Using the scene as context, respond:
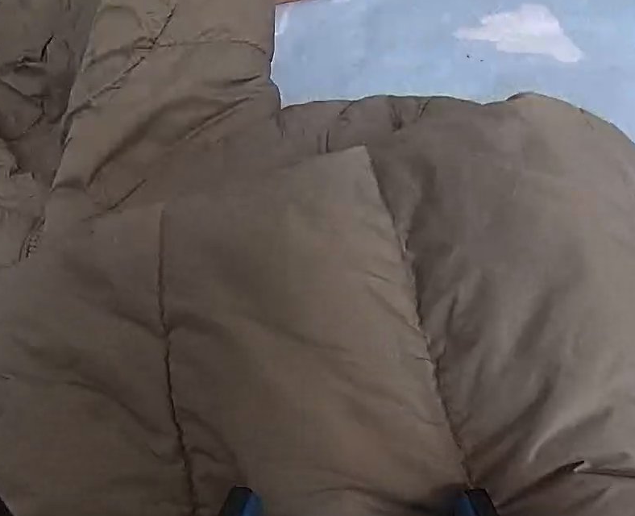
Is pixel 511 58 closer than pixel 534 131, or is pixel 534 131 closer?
pixel 534 131

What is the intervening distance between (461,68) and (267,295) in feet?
0.724

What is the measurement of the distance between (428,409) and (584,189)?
78 mm

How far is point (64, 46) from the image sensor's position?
0.894ft

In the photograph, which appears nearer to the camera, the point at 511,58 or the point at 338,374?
the point at 338,374

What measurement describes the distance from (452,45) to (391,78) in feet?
0.188

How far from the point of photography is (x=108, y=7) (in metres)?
0.205

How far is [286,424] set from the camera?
0.370 ft

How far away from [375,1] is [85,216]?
0.995ft

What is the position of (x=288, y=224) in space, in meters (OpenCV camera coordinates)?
(-0.008, -0.010, 0.145)

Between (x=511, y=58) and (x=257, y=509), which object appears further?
(x=511, y=58)

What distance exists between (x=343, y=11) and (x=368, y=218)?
303mm

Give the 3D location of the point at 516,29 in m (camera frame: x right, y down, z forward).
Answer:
(0.133, -0.170, 0.306)

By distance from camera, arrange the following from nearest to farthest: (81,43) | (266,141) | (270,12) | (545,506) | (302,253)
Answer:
(545,506) → (302,253) → (266,141) → (270,12) → (81,43)

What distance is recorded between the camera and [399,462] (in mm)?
105

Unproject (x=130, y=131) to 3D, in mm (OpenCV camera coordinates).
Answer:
(-82, -59, 205)

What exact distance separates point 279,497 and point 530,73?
0.878 ft

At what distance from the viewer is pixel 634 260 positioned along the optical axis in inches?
4.48

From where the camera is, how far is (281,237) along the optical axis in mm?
143

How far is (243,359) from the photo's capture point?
0.124m

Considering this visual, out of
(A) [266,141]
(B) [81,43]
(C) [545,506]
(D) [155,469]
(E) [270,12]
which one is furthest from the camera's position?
(B) [81,43]

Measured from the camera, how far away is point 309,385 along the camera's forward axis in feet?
0.383

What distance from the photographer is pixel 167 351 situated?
0.429 ft
